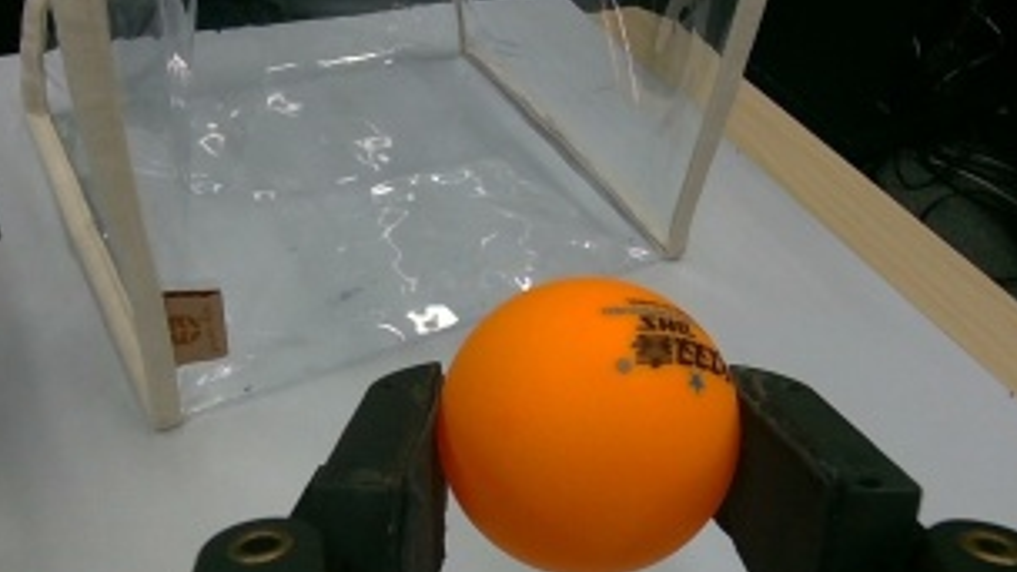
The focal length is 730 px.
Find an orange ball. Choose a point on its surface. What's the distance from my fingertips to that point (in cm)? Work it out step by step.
Where the fingertips would meet: at (581, 422), depth ≈ 11.2 cm
Orange ball: at (587, 419), depth ≈ 7.0 cm
Ahead = object depth - fingertip depth = 7.0 - 11.2 = -4.2 cm
Right of the fingertips ≈ -0.3 cm
Down from the fingertips ≈ -0.3 cm
Distance = √(ahead² + right² + down²) = √((-4.2)² + (-0.3)² + (-0.3)²) = 4.2 cm
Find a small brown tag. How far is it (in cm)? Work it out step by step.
Position in the image: (192, 306)
Edge pixels: (168, 329), (221, 322)
Apparent size = √((221 - 168)² + (329 - 322)²) = 53 px
Physical size ≈ 1.7 cm
Distance from the camera = focal length × physical size / apparent size = 730 × 1.7 / 53 = 23.4 cm
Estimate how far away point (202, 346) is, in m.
0.25
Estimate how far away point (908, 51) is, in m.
1.45
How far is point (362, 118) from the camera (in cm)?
39.8
